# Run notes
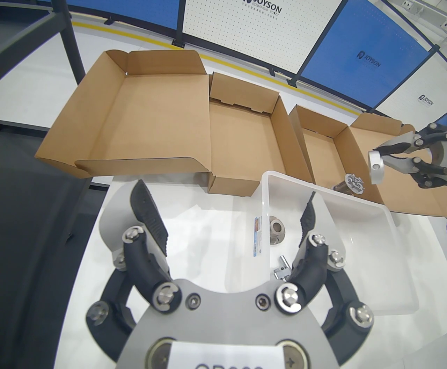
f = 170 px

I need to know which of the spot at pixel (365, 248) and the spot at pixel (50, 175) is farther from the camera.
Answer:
spot at pixel (50, 175)
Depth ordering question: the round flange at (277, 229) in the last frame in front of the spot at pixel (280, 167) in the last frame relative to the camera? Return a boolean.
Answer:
True
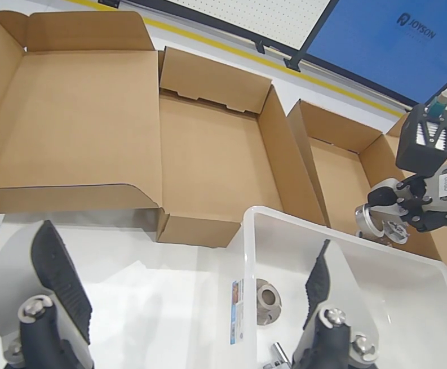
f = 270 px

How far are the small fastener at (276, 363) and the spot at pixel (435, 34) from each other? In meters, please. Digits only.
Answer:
2.988
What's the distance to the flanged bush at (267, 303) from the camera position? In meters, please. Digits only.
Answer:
0.322
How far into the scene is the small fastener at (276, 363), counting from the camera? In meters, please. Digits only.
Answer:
0.287
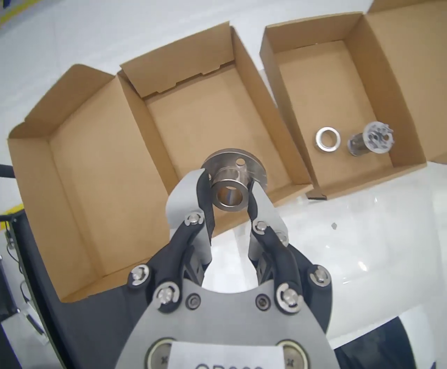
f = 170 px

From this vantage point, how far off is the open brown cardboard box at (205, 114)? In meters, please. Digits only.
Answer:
0.326
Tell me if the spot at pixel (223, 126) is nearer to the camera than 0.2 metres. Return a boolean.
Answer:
False
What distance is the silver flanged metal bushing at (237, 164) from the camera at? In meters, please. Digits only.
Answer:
0.139
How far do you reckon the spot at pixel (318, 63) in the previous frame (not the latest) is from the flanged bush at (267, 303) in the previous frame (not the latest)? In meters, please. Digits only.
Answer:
2.489
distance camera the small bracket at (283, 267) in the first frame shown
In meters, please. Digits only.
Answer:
0.308
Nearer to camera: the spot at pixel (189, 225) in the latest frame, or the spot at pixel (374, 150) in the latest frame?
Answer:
spot at pixel (189, 225) in the latest frame
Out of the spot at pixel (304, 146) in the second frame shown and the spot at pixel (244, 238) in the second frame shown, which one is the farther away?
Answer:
spot at pixel (304, 146) in the second frame shown
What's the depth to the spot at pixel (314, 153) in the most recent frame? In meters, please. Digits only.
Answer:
0.319
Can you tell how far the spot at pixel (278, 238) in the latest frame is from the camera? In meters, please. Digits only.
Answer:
0.083
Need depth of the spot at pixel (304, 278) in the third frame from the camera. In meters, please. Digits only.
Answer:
0.072
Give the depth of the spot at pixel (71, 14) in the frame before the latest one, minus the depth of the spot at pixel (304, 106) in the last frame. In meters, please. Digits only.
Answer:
0.081
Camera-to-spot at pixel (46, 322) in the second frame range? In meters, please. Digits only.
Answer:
0.066
